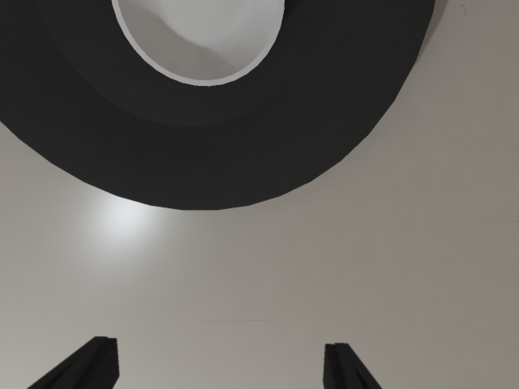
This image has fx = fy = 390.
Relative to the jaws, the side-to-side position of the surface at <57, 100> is 11.1 cm to the left.
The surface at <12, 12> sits 20.8 cm from the gripper's fingertips.
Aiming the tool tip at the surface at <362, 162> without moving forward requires 7.1 cm to the right and 2.4 cm up.
